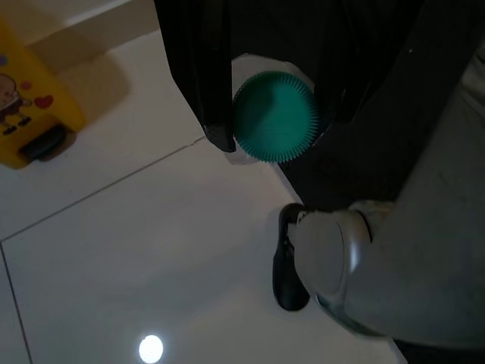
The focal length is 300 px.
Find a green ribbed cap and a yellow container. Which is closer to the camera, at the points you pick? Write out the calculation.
Green ribbed cap: at (275, 116), depth ≈ 9.5 cm
Yellow container: at (30, 114), depth ≈ 53.9 cm
Comparison: 9.5 < 53.9
Closer: green ribbed cap
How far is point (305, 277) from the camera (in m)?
0.312
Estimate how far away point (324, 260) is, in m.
0.271
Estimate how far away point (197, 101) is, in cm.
8.1
